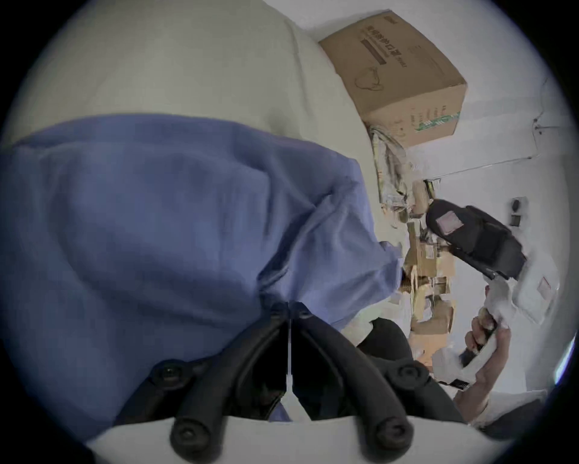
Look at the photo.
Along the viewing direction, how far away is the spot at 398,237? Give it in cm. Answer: 51.2 cm.
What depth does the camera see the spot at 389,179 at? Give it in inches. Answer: 19.0 in.
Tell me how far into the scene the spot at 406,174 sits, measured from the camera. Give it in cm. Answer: 51.8 cm.
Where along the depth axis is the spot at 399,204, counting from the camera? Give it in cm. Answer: 45.1 cm.
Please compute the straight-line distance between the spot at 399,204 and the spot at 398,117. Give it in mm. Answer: 403 mm.
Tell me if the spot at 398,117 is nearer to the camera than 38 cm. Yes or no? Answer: No.
